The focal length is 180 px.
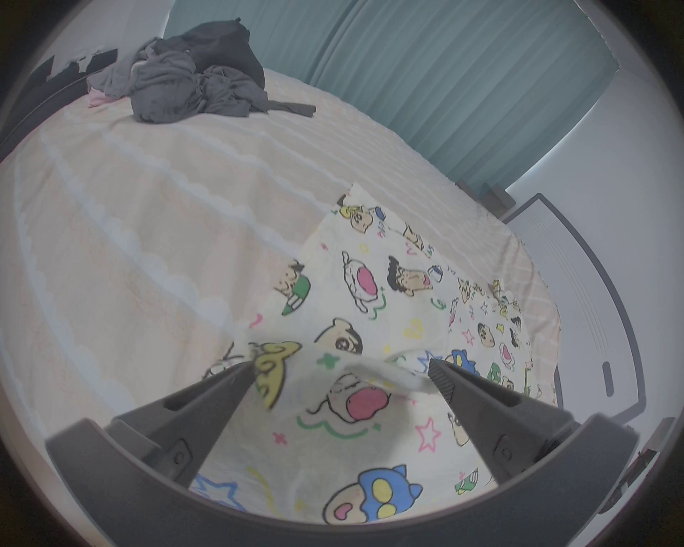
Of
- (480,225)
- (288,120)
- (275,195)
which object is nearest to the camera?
(275,195)

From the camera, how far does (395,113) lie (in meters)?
1.013

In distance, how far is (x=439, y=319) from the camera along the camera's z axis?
172 millimetres

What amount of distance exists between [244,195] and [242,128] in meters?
0.171

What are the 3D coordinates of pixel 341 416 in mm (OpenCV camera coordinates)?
(0, 77, 85)

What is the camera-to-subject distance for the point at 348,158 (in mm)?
324

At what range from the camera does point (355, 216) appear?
0.216m

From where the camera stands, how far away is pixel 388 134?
30.64 inches

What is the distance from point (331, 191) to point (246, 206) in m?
0.116

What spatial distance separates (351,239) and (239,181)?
131mm

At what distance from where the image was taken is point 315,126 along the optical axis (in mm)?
353

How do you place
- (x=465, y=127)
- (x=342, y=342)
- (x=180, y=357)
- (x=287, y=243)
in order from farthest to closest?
(x=465, y=127) > (x=287, y=243) > (x=342, y=342) > (x=180, y=357)

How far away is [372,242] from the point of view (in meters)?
0.208

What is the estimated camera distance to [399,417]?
0.086 m

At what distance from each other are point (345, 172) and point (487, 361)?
35.5cm

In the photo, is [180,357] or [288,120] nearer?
[180,357]

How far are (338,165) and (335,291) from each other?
23.7 centimetres

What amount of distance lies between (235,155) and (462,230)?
1.842 ft

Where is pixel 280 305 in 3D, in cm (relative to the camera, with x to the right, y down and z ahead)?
(-4.2, 2.2, 12.2)

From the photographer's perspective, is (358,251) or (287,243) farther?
(358,251)

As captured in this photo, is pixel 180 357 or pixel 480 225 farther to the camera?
pixel 480 225

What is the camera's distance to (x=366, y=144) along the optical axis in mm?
457

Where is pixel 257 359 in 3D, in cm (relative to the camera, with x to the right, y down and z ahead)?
(-4.7, 4.8, 9.3)
